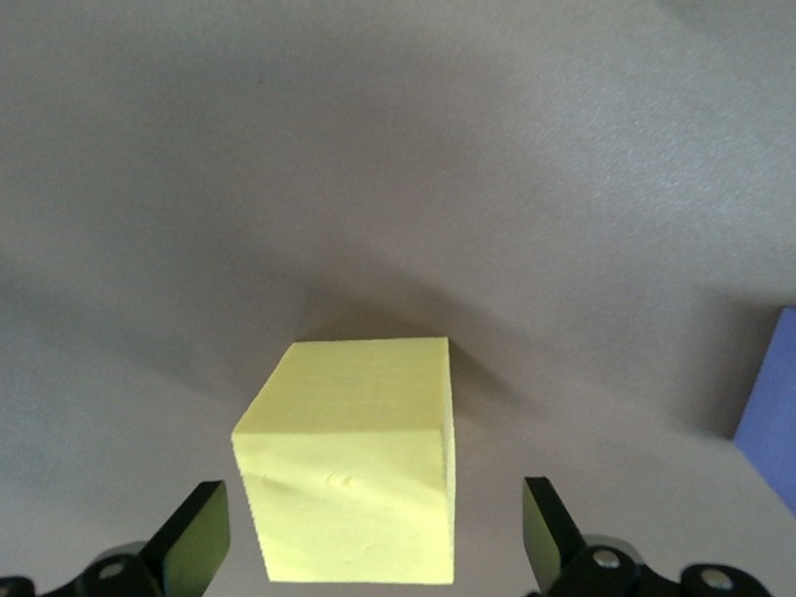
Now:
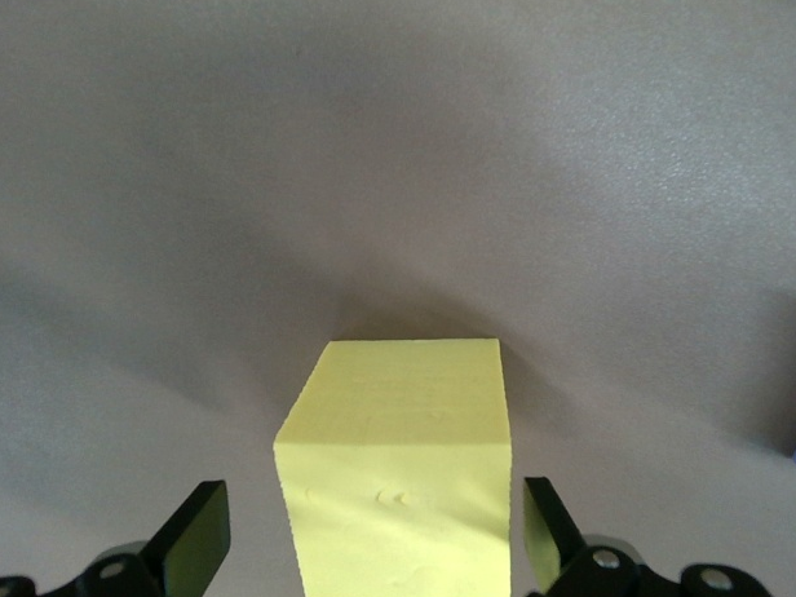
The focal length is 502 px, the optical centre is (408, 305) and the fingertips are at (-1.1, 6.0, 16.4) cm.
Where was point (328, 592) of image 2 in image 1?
[289, 571]
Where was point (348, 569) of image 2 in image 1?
[305, 548]
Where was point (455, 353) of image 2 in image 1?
[407, 349]
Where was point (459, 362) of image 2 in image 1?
[409, 358]
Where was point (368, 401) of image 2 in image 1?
[321, 395]
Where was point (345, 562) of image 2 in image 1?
[302, 542]
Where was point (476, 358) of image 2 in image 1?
[423, 356]
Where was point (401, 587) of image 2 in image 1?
[354, 565]
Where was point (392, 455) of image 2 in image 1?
[338, 441]
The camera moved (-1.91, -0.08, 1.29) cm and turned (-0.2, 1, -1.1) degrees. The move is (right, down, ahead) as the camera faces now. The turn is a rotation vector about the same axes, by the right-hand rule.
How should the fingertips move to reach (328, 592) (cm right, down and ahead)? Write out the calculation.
In image 1: (289, 571)
Lens distortion: small
Corrected for the turn = (289, 571) rotated by (0.2, -1, 1.1) degrees = (275, 567)
Parallax in x = 275 − 328 = -53 px
Pixels from centre = 275 − 408 = -133 px
Depth = (focal length × move right − pixels from centre × move ahead) ÷ parallax = (502 × (-1.91) − (-133) × 1.29) ÷ (-53) = (-958.82 − (-171.57)) ÷ (-53) = -787.25 ÷ (-53) = 14.9 cm
Right of the camera = (x − centre x) × depth ÷ focal length = (328 − 408) × 14.9 ÷ 502 = -2.4 cm
Down from the camera = (y − centre y) × depth ÷ focal length = (592 − 305) × 14.9 ÷ 502 = 8.5 cm
Offset = (right, down, depth) − fingertips = (-2.4, 8.5, 14.9) − (-1.1, 6.0, 16.4) = (-1.3, 2.5, -1.5) cm
Between the fingers? no
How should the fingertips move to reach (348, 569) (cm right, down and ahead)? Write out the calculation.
In image 1: (305, 548)
Lens distortion: small
Corrected for the turn = (305, 548) rotated by (0.2, -1, 1.1) degrees = (291, 545)
Parallax in x = 291 − 348 = -57 px
Pixels from centre = 291 − 408 = -117 px
Depth = (focal length × move right − pixels from centre × move ahead) ÷ parallax = (502 × (-1.91) − (-117) × 1.29) ÷ (-57) = (-958.82 − (-150.93)) ÷ (-57) = -807.89 ÷ (-57) = 14.2 cm
Right of the camera = (x − centre x) × depth ÷ focal length = (348 − 408) × 14.2 ÷ 502 = -1.7 cm
Down from the camera = (y − centre y) × depth ÷ focal length = (569 − 305) × 14.2 ÷ 502 = 7.5 cm
Offset = (right, down, depth) − fingertips = (-1.7, 7.5, 14.2) − (-1.1, 6.0, 16.4) = (-0.6, 1.5, -2.2) cm
Between the fingers? maybe
